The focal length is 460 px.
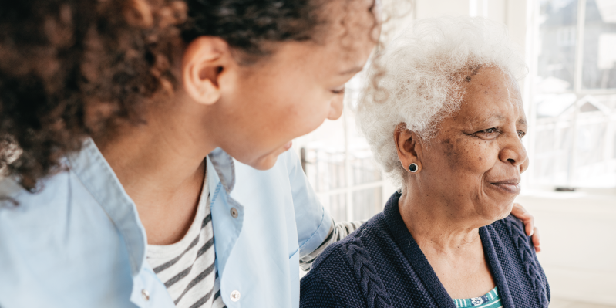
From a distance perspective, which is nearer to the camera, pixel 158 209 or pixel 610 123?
pixel 158 209

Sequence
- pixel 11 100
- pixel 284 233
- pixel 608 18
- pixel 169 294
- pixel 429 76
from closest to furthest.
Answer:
pixel 11 100
pixel 169 294
pixel 284 233
pixel 429 76
pixel 608 18

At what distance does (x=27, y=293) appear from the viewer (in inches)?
26.0

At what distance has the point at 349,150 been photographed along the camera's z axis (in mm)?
3205

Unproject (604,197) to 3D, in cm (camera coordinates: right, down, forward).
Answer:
(210, 31, 315)

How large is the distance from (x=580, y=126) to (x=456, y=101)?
102 inches

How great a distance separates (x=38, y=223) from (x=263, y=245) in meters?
0.47

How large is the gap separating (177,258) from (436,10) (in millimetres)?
2973

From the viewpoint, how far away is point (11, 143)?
2.27 feet

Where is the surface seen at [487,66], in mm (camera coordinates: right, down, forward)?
(501, -243, 1267)

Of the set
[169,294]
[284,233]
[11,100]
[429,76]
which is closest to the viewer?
[11,100]

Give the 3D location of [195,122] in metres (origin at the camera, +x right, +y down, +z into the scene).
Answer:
(-0.17, -0.05, 0.74)

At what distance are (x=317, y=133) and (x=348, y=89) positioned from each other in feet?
6.95

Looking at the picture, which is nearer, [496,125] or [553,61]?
[496,125]

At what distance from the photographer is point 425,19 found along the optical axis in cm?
141

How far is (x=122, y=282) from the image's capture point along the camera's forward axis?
0.75 m

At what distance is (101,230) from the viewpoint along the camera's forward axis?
74 cm

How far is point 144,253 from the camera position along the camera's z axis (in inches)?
28.8

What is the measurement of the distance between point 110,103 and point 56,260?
25 cm

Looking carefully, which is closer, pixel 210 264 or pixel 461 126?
pixel 210 264

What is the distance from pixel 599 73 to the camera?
3168 mm

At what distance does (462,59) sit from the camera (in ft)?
4.17

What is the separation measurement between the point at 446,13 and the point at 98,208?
9.96ft
